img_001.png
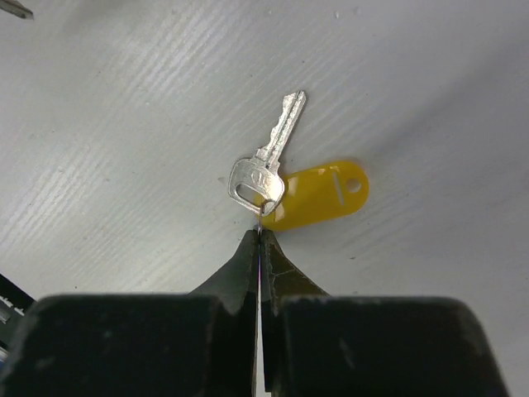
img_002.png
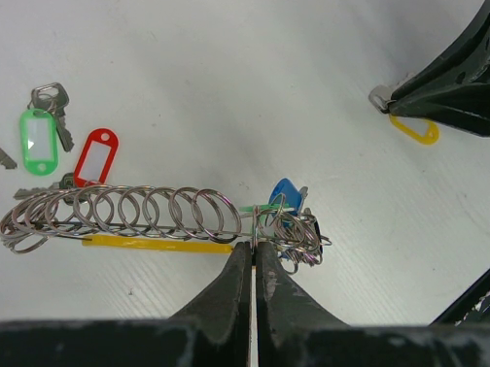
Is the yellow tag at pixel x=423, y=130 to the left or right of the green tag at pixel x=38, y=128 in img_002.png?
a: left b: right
b: right
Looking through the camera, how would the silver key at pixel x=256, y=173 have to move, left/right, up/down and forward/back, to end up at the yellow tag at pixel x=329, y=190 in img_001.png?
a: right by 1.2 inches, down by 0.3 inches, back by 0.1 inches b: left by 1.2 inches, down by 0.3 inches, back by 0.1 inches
a: right by 1.2 inches, down by 0.3 inches, back by 0.1 inches
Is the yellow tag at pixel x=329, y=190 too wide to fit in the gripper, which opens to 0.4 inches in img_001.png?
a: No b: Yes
b: Yes
